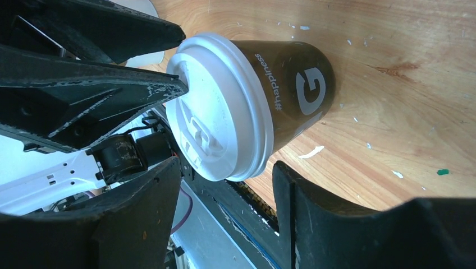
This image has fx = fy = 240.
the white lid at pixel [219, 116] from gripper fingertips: 3.7 cm
